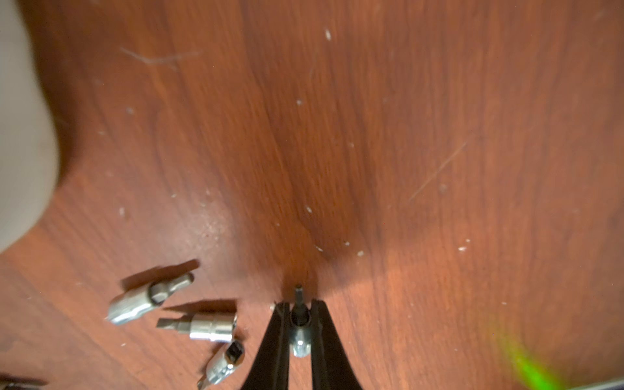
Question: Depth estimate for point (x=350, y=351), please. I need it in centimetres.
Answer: 11.8 centimetres

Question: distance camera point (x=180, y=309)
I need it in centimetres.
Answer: 9.6 centimetres

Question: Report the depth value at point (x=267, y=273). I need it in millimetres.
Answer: 91 millimetres

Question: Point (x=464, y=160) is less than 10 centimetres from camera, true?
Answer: Yes

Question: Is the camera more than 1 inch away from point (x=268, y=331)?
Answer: Yes

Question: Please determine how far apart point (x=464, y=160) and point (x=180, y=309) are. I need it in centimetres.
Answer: 12.6 centimetres

